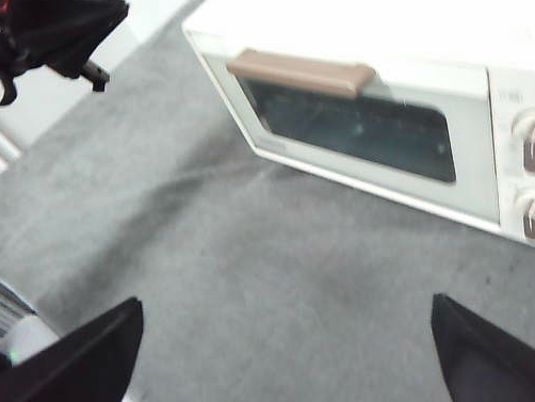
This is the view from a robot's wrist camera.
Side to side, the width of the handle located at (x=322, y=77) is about 2.5 cm.
